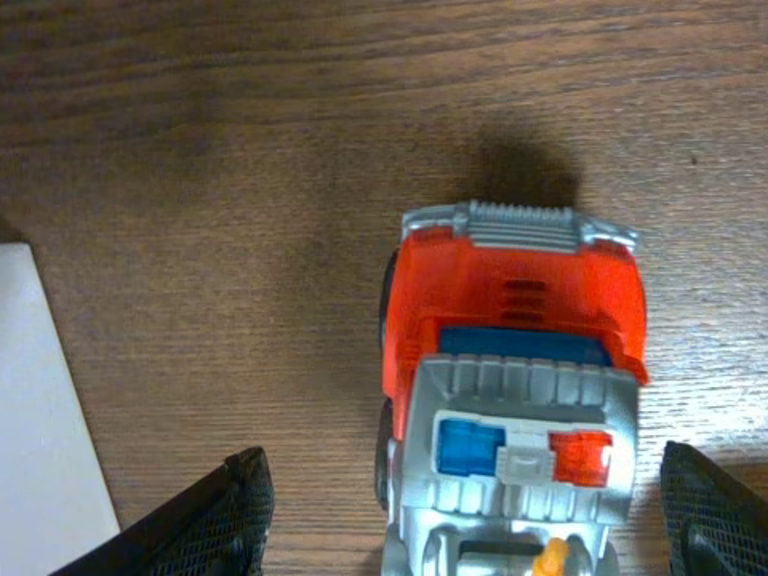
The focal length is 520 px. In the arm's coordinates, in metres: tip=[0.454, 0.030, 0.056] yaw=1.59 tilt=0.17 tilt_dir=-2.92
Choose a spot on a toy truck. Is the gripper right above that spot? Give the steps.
Toy truck: at (514, 375)
Spot straight below the gripper: (450, 476)
Error right in the picture ≈ 0.011 m
Error up in the picture ≈ 0.021 m
Picture right, in the arm's axes = (cos(yaw), sin(yaw)) = (cos(1.59), sin(1.59)) = (-0.019, 1.000)
Picture up, in the arm's axes = (-sin(yaw), cos(yaw)) = (-1.000, -0.019)
Move = error right × picture right + error up × picture up = 0.011 × (-0.019, 1.000) + 0.021 × (-1.000, -0.019) = (-0.021, 0.011) m
New position = tip + move = (0.454, 0.030) + (-0.021, 0.011) = (0.433, 0.041) m
Length of the move = √((-0.021)² + 0.011²) = 0.024 m
Lined up (within 0.02 m)? 0.024 ≥ 0.02, so no
